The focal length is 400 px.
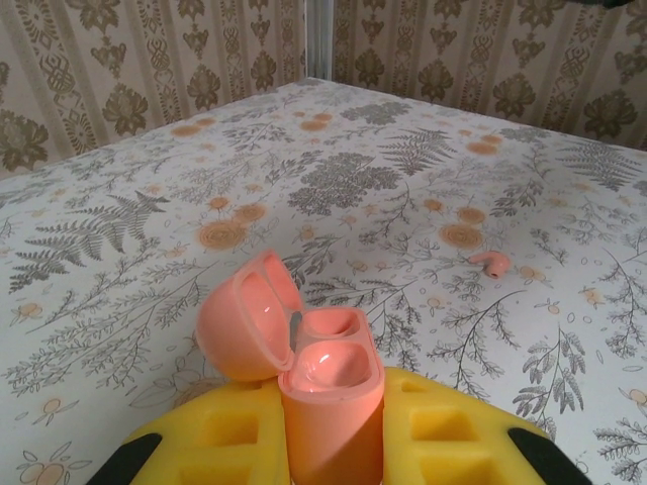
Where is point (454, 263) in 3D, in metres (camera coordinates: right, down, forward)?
(0.108, 0.017, 0.333)

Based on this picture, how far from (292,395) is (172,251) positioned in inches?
11.71

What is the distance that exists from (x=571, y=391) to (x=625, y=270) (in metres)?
0.154

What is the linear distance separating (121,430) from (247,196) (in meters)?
0.254

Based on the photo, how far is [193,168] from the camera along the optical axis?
465 mm

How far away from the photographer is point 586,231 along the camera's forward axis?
37.5 cm

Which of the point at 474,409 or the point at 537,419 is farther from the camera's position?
the point at 537,419

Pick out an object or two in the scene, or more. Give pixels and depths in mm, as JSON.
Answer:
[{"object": "open salmon-pink plastic case", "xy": [329, 394], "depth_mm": 71}]

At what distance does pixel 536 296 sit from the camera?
0.996 ft

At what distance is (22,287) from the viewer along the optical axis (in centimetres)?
30.0

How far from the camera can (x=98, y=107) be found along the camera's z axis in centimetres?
52.5

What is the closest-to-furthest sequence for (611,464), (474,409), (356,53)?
(474,409) → (611,464) → (356,53)

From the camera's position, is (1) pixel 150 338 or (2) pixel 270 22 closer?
(1) pixel 150 338

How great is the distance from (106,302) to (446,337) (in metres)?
0.247

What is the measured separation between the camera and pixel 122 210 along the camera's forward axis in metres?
0.389

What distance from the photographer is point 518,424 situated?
0.064 m

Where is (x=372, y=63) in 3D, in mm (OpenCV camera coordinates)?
(90, -356, 776)

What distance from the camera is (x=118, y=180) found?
0.438 m
